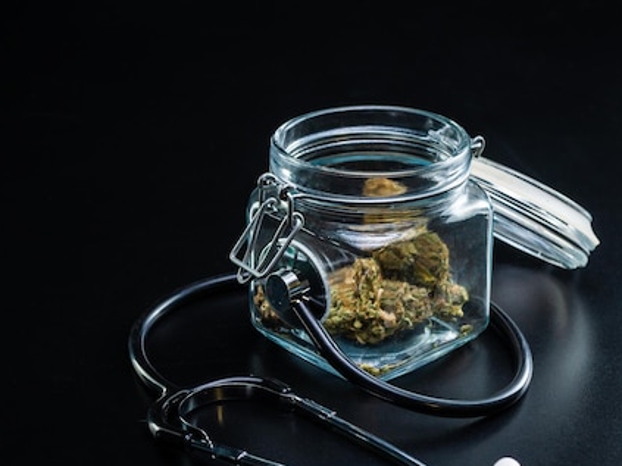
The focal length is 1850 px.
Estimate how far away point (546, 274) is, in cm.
93.6
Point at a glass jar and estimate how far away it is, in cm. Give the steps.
Pixel: (372, 235)
Edge pixels: (328, 109), (416, 365)
Apparent size = √((416 - 328)² + (365 - 109)²) = 271 px
Physical size ≈ 12.0 cm
Distance = focal length · physical size / apparent size = 1850 · 12.0 / 271 = 81.9 cm
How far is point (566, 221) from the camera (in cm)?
90.4
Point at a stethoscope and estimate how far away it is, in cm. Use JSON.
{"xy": [284, 399], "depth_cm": 80.0}
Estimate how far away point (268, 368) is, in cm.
84.6
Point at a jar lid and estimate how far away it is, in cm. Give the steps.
Pixel: (535, 216)
Edge pixels: (471, 165), (587, 256)
Apparent size = √((587 - 471)² + (256 - 165)²) = 147 px
Physical size ≈ 7.2 cm
Distance = focal length · physical size / apparent size = 1850 · 7.2 / 147 = 90.6 cm
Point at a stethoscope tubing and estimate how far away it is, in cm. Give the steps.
Pixel: (341, 359)
Edge pixels: (136, 324), (530, 382)
Apparent size = √((530 - 136)² + (382 - 324)²) = 398 px
Physical size ≈ 17.4 cm
Distance = focal length · physical size / apparent size = 1850 · 17.4 / 398 = 80.9 cm
